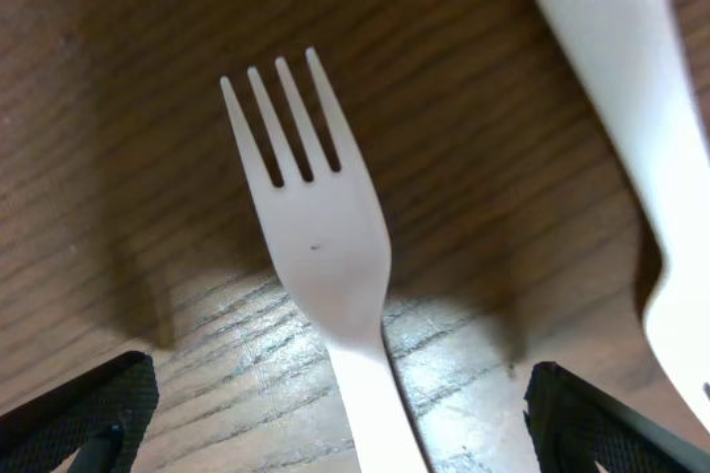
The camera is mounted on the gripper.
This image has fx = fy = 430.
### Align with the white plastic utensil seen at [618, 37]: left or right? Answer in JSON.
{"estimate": "right"}

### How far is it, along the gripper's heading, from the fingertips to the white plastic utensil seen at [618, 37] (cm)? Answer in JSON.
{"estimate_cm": 1.6}

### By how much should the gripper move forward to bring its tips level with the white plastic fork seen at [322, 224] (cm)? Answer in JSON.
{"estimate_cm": 1.3}

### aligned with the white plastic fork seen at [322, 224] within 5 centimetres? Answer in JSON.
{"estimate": true}

